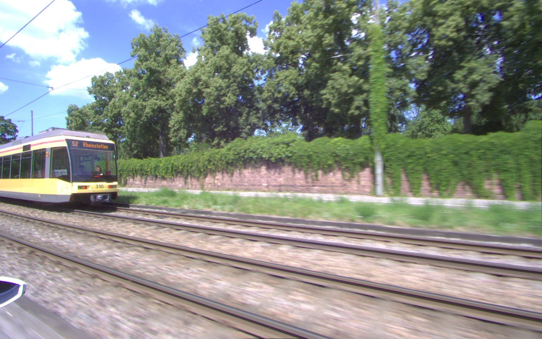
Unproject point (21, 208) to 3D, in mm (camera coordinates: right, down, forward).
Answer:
(-12194, 1561, 13508)

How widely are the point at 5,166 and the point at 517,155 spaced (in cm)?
2521

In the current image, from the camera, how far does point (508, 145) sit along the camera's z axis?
436 inches

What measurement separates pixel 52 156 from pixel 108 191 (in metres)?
2.76

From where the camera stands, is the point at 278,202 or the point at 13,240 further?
the point at 278,202

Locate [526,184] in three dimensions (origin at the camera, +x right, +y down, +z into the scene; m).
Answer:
(10.01, 0.37, 10.86)

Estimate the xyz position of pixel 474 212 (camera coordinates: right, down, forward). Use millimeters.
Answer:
(5242, 930, 7146)

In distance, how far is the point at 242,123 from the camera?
23.7m

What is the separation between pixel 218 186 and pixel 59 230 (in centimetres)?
1319

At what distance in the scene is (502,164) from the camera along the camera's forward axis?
37.0ft

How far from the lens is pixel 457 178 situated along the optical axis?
12228mm

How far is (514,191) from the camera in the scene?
36.3 ft

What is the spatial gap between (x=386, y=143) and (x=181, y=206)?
392 inches

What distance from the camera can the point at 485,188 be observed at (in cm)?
1169

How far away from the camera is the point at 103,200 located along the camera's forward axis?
11184 millimetres

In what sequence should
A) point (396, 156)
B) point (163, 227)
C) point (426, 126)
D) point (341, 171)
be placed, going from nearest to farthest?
point (163, 227) < point (396, 156) < point (341, 171) < point (426, 126)

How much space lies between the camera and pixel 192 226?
7.52 m

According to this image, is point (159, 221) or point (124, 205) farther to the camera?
point (124, 205)

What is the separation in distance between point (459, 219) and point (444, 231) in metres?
0.82

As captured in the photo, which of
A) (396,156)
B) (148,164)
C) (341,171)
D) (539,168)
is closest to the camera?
(539,168)

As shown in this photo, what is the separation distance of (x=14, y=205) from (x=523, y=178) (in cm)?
2392

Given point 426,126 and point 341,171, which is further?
point 426,126

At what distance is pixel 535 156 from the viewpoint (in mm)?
10627
